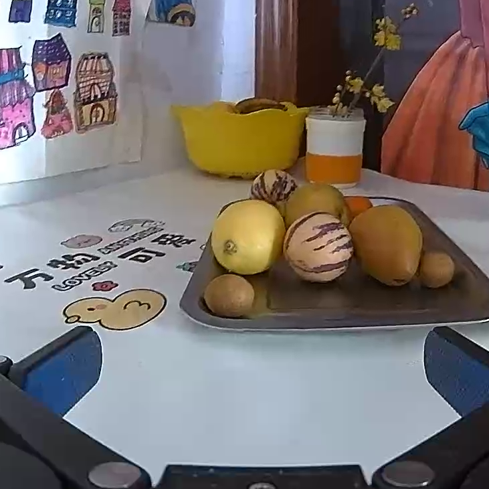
Query: Going to the brown fruit at pixel (388,239) after the yellow lemon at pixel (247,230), would the gripper head right or left?
Result: right
Query: Picture this frame reflected across its vertical center line. On which side of the brown fruit at pixel (388,239), right or left, does the yellow lemon land?
Result: right
Query: If someone subtracted the length of the yellow bowl at pixel (225,143) from the length of the striped melon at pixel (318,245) and got a positive number, did they make an error?
Result: yes
Query: Which is less likely to get stuck when fed through a small hole, the striped melon or the yellow bowl at pixel (225,143)?
Result: the striped melon
Query: Which way should the gripper drift, right or left, to steer clear of the striped melon?
Result: left
Query: Which side of the image centre has room free of the metal tray at pixel (370,297), right or left?
Result: left
